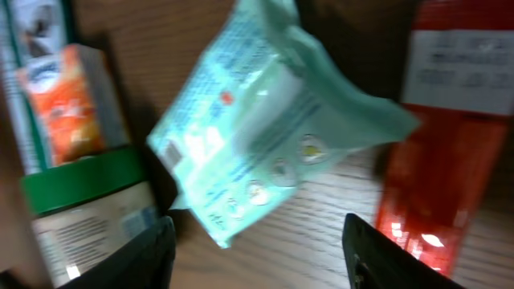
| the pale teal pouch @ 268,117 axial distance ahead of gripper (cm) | 2.4 |
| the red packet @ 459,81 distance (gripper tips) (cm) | 8.8 |
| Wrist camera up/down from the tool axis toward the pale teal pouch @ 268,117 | up |
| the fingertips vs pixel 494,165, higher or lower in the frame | lower |
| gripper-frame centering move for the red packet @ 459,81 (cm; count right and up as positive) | 6.8, 5.4 |
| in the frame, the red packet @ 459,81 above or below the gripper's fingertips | above |
